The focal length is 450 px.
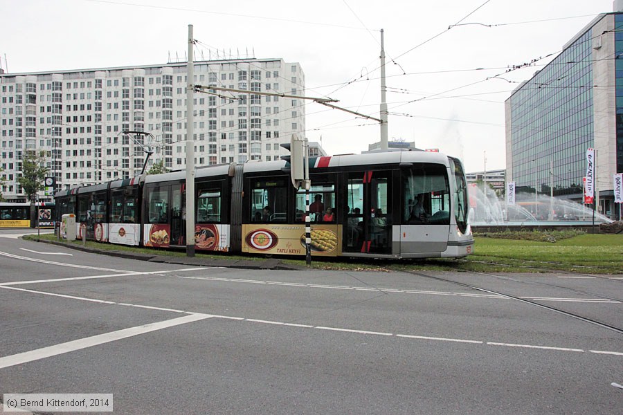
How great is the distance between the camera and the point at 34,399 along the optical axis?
12.3 feet

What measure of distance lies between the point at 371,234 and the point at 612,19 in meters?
57.9

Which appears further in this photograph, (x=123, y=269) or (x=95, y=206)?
(x=95, y=206)

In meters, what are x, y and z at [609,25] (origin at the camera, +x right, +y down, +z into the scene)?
(34.35, -20.94, 51.34)

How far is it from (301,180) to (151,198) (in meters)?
9.54

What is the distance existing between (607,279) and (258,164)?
11461 mm

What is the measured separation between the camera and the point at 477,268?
13688mm

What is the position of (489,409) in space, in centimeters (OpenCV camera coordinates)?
(140, 159, 350)

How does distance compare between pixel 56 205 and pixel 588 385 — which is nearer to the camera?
pixel 588 385

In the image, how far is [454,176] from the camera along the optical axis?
1356 centimetres

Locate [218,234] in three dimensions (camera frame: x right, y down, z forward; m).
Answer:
(-3.67, 1.05, 17.58)

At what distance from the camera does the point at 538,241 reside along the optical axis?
24.8m

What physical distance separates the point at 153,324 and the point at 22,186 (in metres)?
73.6

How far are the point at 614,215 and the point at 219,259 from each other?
226 ft

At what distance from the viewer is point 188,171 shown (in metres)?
17.0

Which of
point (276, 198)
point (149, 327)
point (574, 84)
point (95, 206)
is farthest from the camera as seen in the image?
point (574, 84)

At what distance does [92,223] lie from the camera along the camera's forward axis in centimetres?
2633

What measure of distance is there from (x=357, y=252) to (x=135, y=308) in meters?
8.04

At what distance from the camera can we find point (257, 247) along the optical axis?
54.0 feet

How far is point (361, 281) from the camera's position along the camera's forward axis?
36.0 ft

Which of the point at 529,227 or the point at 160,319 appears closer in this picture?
the point at 160,319

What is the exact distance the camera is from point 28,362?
470cm

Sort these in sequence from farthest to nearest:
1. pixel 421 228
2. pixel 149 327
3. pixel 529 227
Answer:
pixel 529 227 > pixel 421 228 > pixel 149 327
